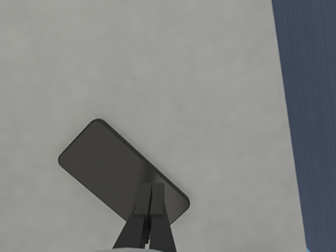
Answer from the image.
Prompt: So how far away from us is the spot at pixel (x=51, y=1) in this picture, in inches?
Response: 8.1 in

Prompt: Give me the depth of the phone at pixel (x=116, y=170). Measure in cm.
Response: 23.1 cm

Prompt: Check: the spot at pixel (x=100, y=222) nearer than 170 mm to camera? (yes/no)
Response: no

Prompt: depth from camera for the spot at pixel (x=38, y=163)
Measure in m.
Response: 0.238 m

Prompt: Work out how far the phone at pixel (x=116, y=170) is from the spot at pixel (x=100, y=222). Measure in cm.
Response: 7.2 cm

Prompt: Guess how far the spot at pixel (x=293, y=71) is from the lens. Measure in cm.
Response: 77.3 cm

